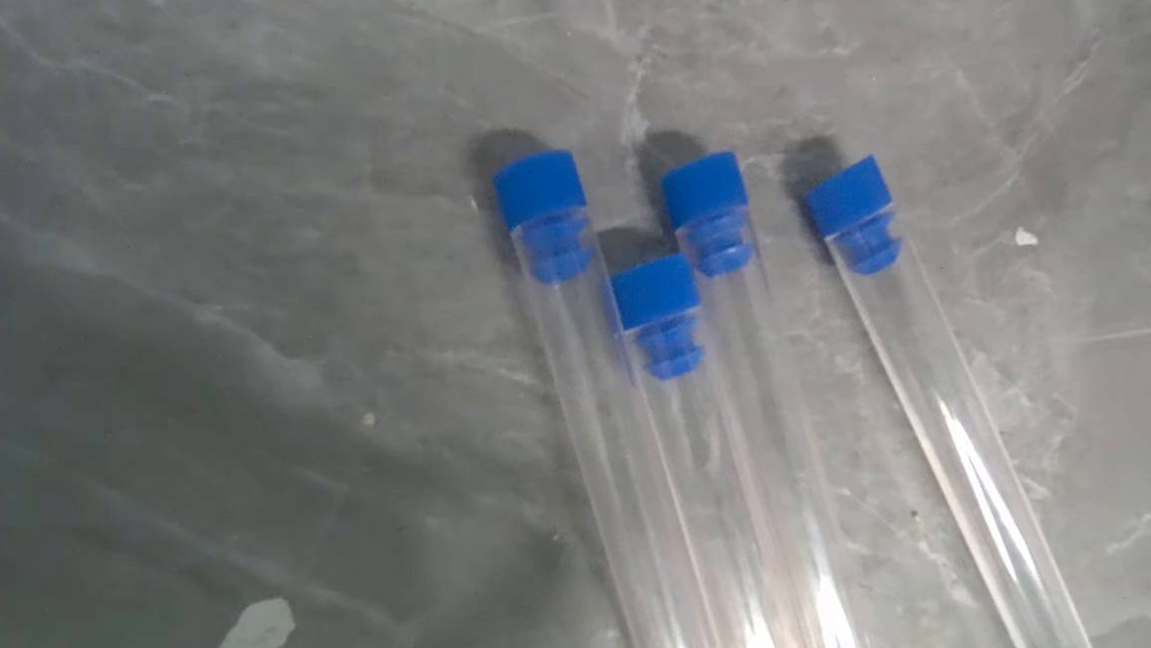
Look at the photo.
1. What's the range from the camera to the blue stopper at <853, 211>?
Approximately 5.2 in.
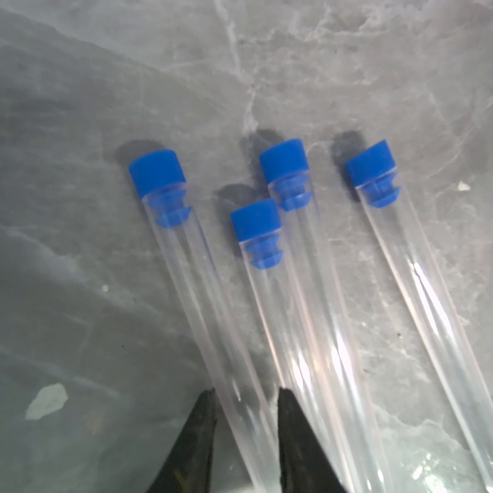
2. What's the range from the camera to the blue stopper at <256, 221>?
Approximately 3.5 in.
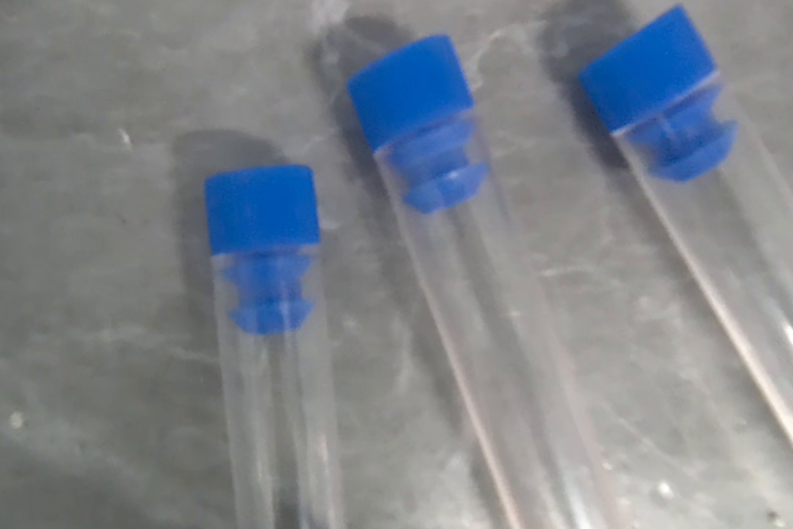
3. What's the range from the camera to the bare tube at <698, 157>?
Approximately 3.6 in.
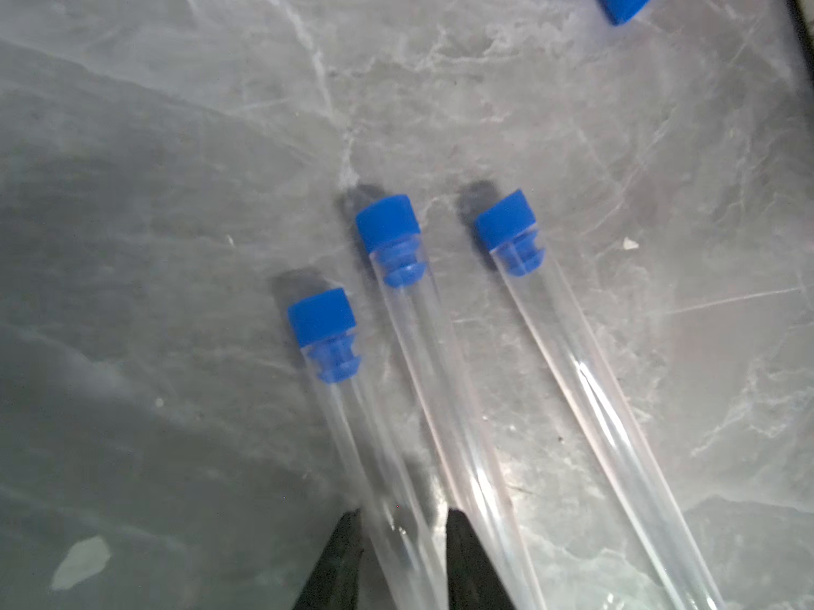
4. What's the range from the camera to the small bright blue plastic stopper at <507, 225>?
Approximately 3.9 in.
